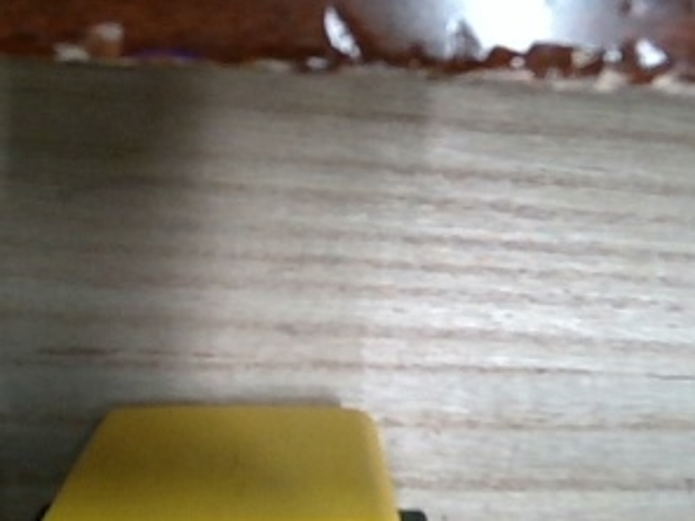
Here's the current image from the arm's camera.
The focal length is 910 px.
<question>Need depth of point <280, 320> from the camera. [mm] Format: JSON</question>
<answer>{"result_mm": 176}</answer>
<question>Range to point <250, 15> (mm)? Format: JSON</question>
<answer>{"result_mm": 80}</answer>
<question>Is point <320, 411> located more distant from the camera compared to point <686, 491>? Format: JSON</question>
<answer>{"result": false}</answer>
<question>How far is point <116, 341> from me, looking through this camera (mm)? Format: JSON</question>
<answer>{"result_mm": 172}</answer>
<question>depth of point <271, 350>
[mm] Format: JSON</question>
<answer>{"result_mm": 177}</answer>
